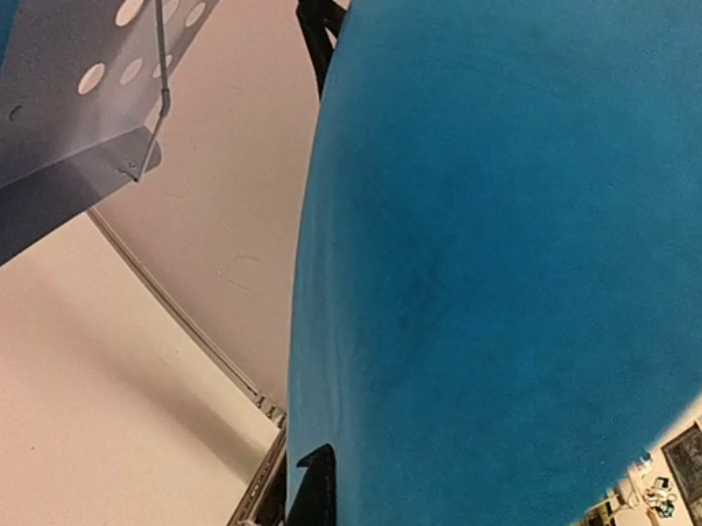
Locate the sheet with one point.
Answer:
[529,258]

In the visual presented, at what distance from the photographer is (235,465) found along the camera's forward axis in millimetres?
716

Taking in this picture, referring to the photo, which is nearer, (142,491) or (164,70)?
(164,70)

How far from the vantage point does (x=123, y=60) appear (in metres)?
0.218

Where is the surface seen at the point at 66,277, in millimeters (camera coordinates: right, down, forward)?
(-472, 30, 672)

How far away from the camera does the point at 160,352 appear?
0.747m

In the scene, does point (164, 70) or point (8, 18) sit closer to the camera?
point (8, 18)

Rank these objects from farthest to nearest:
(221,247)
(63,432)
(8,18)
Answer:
1. (221,247)
2. (63,432)
3. (8,18)

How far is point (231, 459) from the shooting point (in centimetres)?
71.7

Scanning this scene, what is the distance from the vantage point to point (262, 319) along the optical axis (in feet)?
2.768

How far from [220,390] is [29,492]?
1.349 ft

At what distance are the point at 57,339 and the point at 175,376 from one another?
21.4cm

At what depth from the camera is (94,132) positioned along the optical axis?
0.819ft

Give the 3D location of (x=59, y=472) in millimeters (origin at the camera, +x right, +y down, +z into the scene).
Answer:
(-371, 276, 476)

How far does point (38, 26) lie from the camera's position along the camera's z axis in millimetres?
131

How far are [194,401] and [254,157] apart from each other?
0.424 metres

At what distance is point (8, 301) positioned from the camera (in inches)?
21.89

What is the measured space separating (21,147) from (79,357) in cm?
53.5
